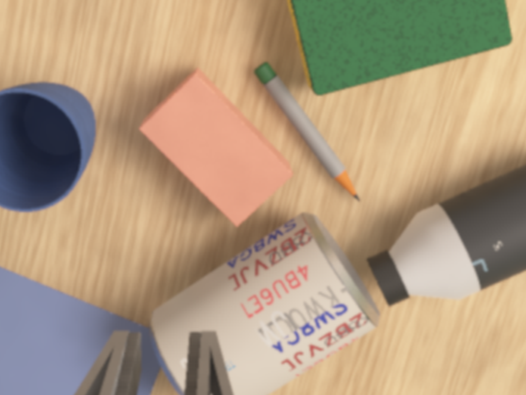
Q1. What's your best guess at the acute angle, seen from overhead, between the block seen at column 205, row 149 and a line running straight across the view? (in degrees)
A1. 47

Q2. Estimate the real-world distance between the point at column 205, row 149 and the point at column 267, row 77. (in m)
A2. 0.055

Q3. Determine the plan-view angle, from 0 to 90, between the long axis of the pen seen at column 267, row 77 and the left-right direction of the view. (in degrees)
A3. 54

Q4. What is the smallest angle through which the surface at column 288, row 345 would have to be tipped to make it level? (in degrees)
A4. 10

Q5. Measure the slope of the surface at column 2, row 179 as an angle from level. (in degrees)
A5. 86

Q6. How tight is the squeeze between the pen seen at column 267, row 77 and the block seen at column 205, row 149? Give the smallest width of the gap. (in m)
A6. 0.014

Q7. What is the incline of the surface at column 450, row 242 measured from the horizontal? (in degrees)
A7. 32

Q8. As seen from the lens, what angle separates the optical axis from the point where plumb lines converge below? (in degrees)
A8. 15

